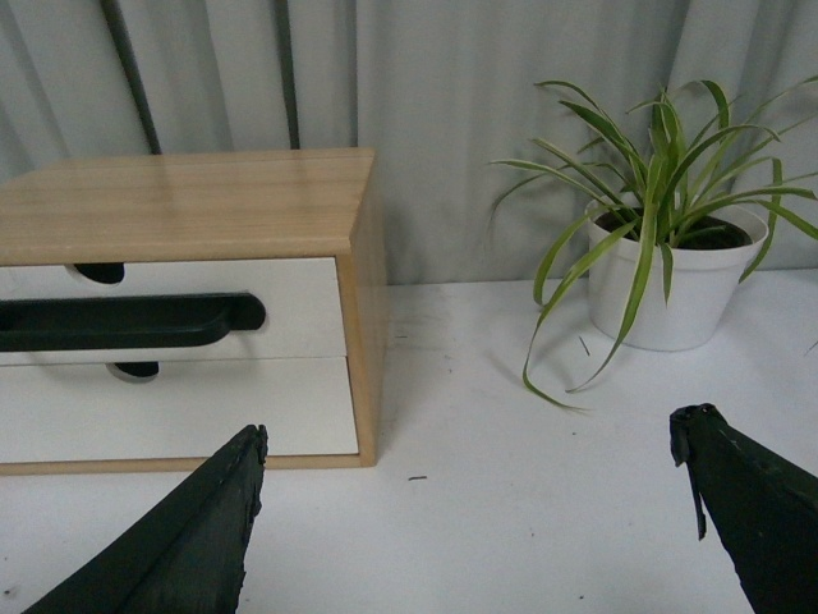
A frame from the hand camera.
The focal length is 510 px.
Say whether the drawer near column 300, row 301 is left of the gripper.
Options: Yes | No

Yes

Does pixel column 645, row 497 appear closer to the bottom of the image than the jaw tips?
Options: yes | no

yes

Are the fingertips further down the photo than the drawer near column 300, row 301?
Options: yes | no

yes

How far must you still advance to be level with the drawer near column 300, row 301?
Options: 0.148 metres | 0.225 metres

0.225 metres

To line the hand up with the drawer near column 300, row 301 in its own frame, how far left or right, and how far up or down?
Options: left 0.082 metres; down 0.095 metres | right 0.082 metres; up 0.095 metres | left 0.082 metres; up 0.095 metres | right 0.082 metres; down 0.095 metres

left 0.082 metres; down 0.095 metres

